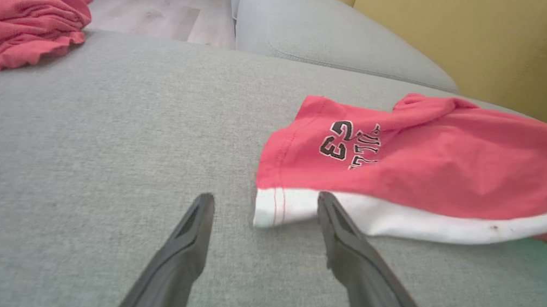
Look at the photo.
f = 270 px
Looking through the camera, the yellow backrest @ (486, 32) is about 72.2 centimeters away.
The vector from the yellow backrest @ (486, 32) to the surface at (109, 168) has a length of 93.2 centimeters.
Subtracting the depth of the surface at (12, 30) from that of the surface at (305, 45) gives 39.4 centimeters.
Between the surface at (272, 264) and the surface at (127, 18), the one that lies farther from the camera is the surface at (127, 18).
In this photo, of the surface at (109, 168) and the surface at (199, 95), the more distant one is the surface at (199, 95).
The surface at (448, 230) appears at a camera distance of 17.9 centimeters.
